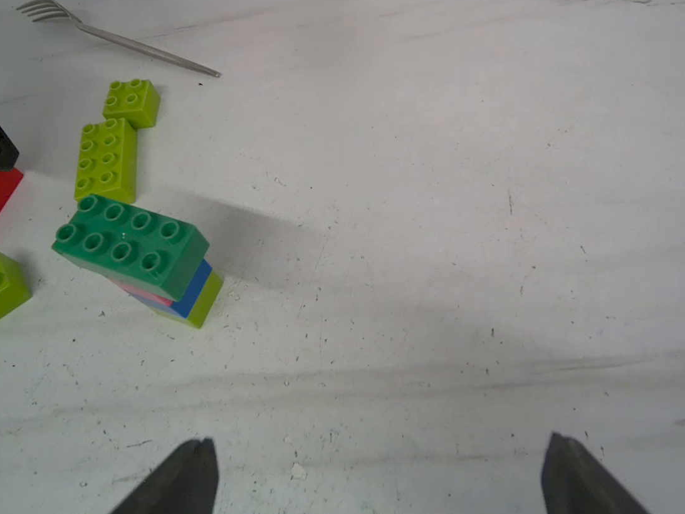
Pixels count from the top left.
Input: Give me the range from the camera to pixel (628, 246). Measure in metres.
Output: 0.254 m
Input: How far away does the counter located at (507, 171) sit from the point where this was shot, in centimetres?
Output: 28.8 cm
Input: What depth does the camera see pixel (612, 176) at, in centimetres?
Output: 27.6 cm
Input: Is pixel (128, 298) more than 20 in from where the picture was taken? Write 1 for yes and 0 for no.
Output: 0
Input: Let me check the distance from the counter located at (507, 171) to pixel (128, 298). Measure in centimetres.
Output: 26.8 cm
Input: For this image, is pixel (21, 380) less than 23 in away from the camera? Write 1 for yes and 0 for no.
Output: 1
